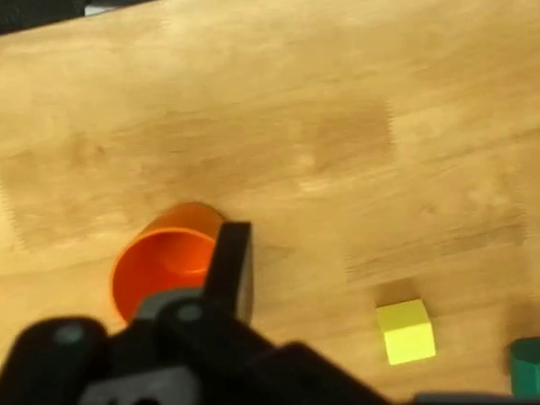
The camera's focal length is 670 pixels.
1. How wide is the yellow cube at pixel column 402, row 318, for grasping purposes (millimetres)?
34 mm
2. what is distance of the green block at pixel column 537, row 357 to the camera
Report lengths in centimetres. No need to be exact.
48 cm
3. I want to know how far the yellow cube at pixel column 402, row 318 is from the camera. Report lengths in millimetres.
480 mm
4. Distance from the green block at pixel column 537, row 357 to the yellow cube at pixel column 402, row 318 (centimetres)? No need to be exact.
10 cm
